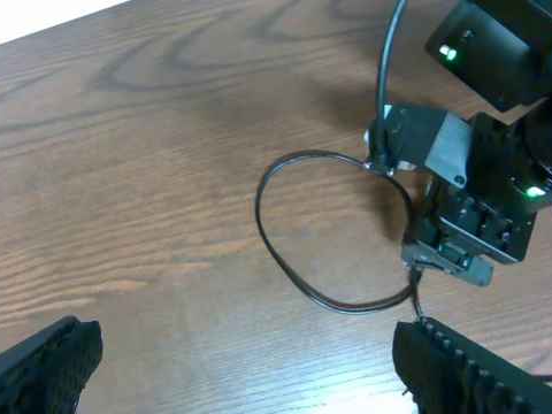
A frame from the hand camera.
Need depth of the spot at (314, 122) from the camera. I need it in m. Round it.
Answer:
The depth is 0.43 m.
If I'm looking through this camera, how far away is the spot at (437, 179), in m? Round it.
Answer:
Roughly 0.28 m.
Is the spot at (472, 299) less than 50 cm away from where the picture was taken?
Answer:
yes
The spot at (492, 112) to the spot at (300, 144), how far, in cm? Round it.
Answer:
Roughly 21 cm in a straight line.
